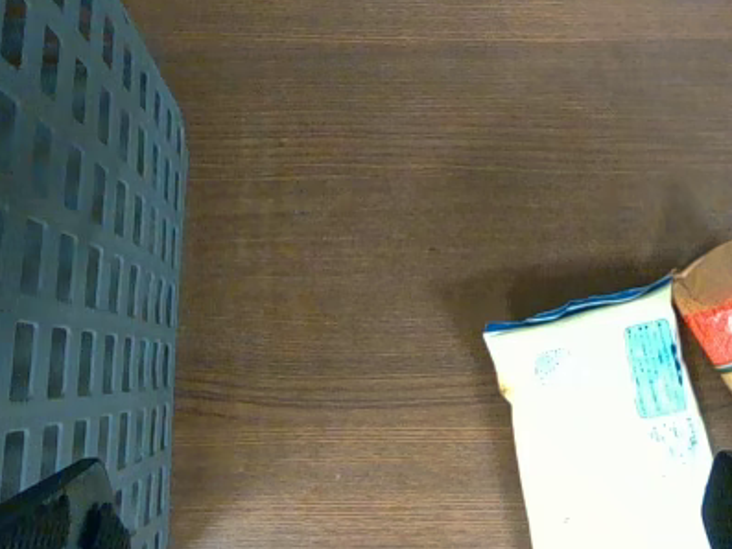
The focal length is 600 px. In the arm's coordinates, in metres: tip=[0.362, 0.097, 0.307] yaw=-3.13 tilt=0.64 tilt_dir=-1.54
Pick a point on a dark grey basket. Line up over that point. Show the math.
Dark grey basket: pixel (28, 385)
Spot straight below the gripper: (419, 413)
Error right in the image ≈ -0.141 m
Error up in the image ≈ 0.016 m
Image right, in the arm's axes = (cos(yaw), sin(yaw)) = (cos(-3.13), sin(-3.13)) = (-1.000, -0.012)
Image up, in the arm's axes = (-sin(yaw), cos(yaw)) = (0.012, -1.000)
Move = error right · image right + error up · image up = -0.141 · (-1.000, -0.012) + 0.016 · (0.012, -1.000) = (0.141, -0.014) m
New position = tip + move = (0.362, 0.097) + (0.141, -0.014) = (0.503, 0.083) m
Length of the move = √(0.141² + (-0.014)²) = 0.142 m
Lined up already (within 0.02 m)? 0.142 ≥ 0.02, so no
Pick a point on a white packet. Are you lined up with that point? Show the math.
White packet: pixel (609, 433)
Spot straight below the gripper: (419, 413)
Error right in the image ≈ 0.120 m
Error up in the image ≈ -0.010 m
Image right, in the arm's axes = (cos(yaw), sin(yaw)) = (cos(-3.13), sin(-3.13)) = (-1.000, -0.012)
Image up, in the arm's axes = (-sin(yaw), cos(yaw)) = (0.012, -1.000)
Move = error right · image right + error up · image up = 0.120 · (-1.000, -0.012) + (-0.010) · (0.012, -1.000) = (-0.120, 0.009) m
New position = tip + move = (0.362, 0.097) + (-0.120, 0.009) = (0.242, 0.106) m
Length of the move = √((-0.120)² + 0.009²) = 0.120 m
Lined up (within 0.02 m)? 0.120 ≥ 0.02, so no
